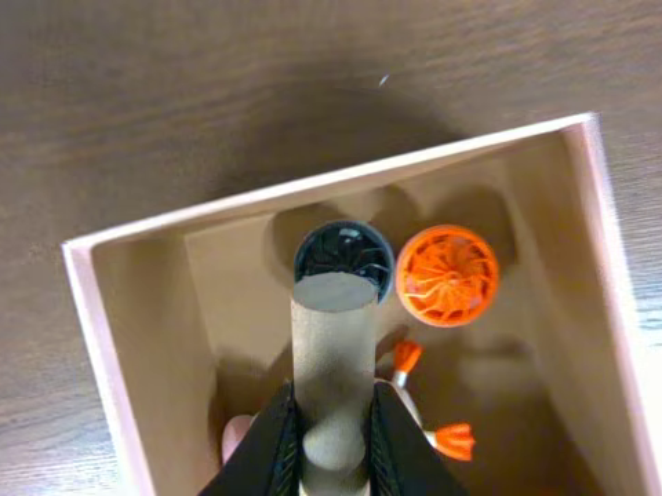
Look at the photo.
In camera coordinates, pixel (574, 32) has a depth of 9.4 in.
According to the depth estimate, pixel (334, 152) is 10.0 in from the camera.
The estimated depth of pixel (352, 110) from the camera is 9.9 in.
